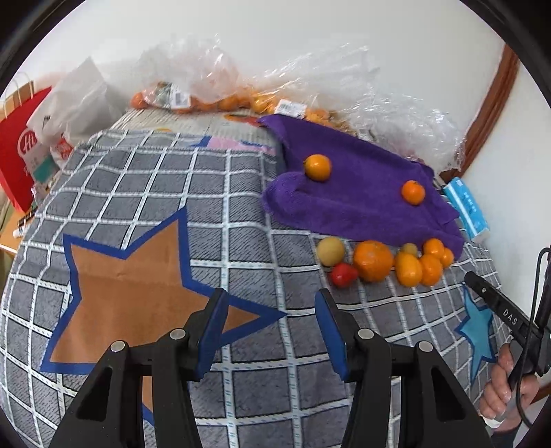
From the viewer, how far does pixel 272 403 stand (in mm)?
105

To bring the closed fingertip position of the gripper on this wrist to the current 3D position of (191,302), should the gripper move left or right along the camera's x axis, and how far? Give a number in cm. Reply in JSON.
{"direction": "left", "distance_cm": 5.5}

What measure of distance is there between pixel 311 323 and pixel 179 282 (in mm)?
101

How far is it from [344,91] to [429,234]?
33.3 cm

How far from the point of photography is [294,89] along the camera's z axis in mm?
337

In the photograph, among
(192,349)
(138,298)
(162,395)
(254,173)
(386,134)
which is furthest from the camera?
(386,134)

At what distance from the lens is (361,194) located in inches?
10.57

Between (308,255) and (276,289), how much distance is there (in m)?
0.048

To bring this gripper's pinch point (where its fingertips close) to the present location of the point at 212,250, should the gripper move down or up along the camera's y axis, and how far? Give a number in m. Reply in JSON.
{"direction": "up", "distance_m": 0.026}

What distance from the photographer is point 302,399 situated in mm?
110

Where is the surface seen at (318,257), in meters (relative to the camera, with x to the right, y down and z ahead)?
(0.041, 0.016, 0.185)

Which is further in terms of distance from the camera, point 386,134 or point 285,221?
point 386,134

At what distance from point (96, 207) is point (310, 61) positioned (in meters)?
0.419

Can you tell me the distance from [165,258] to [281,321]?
0.324 feet

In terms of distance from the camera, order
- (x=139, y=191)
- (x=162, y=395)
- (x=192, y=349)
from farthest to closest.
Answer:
(x=139, y=191), (x=192, y=349), (x=162, y=395)

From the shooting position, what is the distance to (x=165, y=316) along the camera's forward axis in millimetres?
123

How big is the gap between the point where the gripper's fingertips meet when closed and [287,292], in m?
0.032

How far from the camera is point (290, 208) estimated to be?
184 mm

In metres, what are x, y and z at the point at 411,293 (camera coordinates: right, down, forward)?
(0.156, 0.060, 0.194)

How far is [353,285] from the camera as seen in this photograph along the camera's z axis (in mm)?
181

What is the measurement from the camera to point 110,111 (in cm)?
30.1

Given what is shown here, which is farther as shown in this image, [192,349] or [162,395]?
[192,349]

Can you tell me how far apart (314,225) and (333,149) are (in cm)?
19.8

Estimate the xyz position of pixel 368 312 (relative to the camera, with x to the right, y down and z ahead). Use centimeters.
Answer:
(8.6, 6.4, 16.6)

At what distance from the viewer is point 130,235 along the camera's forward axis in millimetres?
149

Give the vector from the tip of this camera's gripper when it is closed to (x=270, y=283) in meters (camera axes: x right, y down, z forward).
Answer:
(-0.001, -0.001, 0.029)

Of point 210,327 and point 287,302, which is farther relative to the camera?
point 287,302
